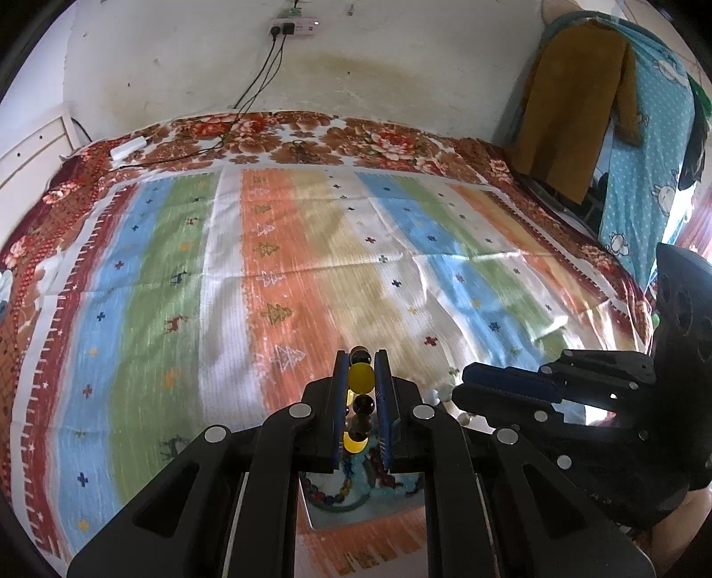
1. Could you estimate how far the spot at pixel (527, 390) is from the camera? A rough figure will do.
The spot at pixel (527, 390) appears at a camera distance of 12 centimetres.
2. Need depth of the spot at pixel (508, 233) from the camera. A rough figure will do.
The range from the camera to the spot at pixel (508, 233) is 72 centimetres.
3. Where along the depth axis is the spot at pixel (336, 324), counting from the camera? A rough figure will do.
In this image, the depth of the spot at pixel (336, 324) is roughly 36 centimetres.
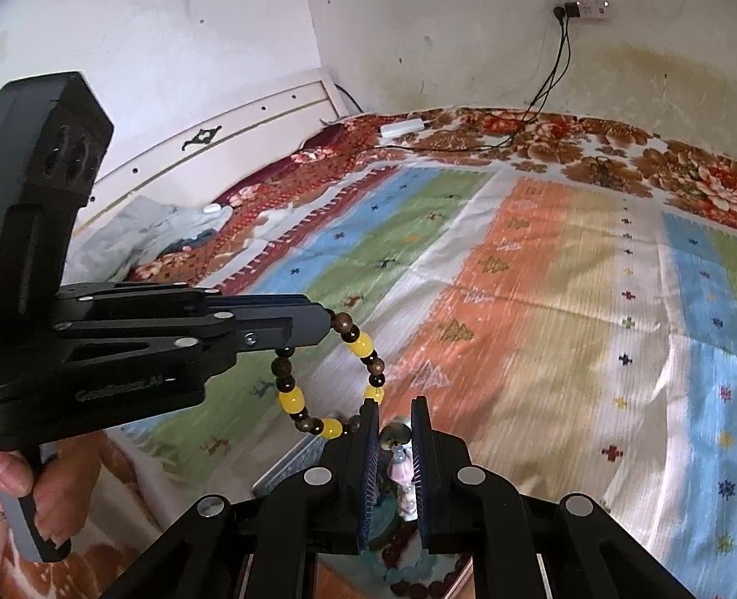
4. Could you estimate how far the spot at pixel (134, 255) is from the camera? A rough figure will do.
The spot at pixel (134, 255) appears at a camera distance of 66 centimetres.
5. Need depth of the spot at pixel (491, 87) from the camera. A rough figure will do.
The range from the camera to the spot at pixel (491, 87) is 92 centimetres.
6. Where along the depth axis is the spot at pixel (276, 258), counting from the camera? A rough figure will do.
In this image, the depth of the spot at pixel (276, 258) is roughly 59 centimetres.
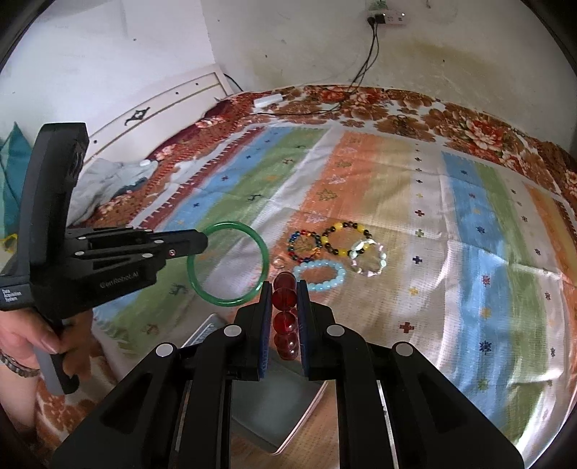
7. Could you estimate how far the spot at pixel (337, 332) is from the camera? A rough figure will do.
The spot at pixel (337, 332) appears at a camera distance of 8 centimetres.
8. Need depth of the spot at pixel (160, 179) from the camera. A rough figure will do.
The range from the camera to the spot at pixel (160, 179) is 63 centimetres.
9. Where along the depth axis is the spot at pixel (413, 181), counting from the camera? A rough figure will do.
In this image, the depth of the spot at pixel (413, 181) is roughly 44 centimetres.
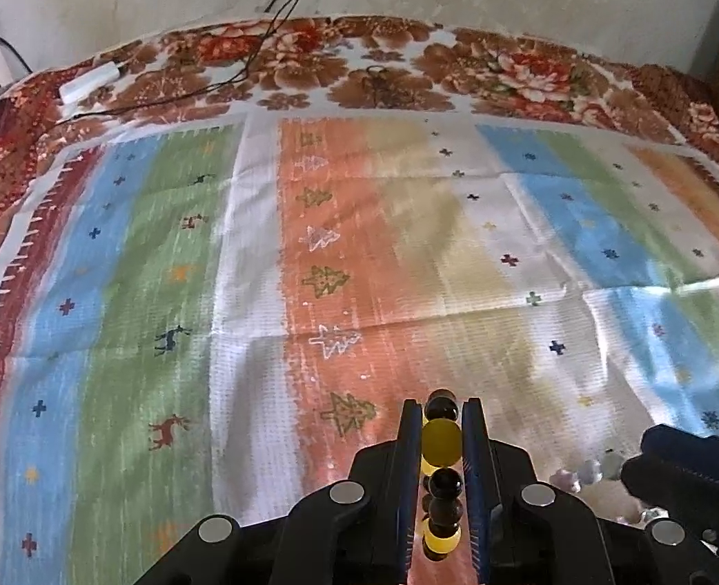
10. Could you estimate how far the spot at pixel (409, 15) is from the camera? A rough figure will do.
The spot at pixel (409, 15) appears at a camera distance of 86 centimetres.
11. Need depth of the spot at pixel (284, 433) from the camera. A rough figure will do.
The range from the camera to the spot at pixel (284, 433) is 29 centimetres.
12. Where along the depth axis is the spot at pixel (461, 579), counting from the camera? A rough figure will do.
In this image, the depth of the spot at pixel (461, 579) is roughly 22 centimetres.
